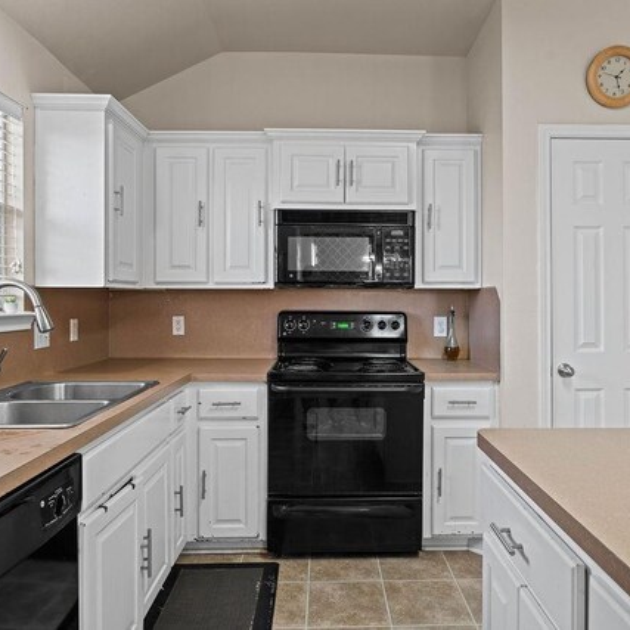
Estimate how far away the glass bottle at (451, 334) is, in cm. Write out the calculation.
Edges: (451, 307), (451, 361)
Real span: about 31.4 cm
Apparent span = 361 - 307 = 54 px
Focal length: about 580 px
Depth = focal length * real span / apparent span = 580 * 31.4 / 54 = 337.3 cm
